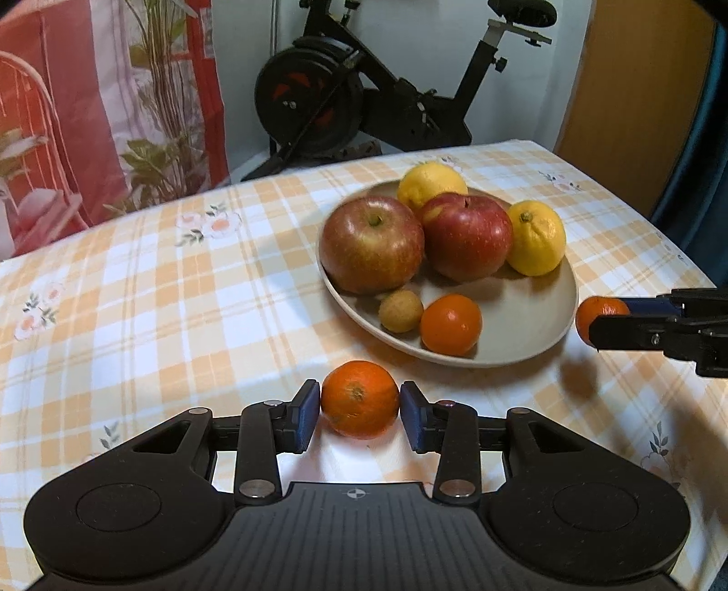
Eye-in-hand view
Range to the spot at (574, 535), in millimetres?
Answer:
39 millimetres
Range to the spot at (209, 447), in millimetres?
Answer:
85 millimetres
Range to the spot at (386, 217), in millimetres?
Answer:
196 millimetres
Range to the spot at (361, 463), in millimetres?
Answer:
161 millimetres
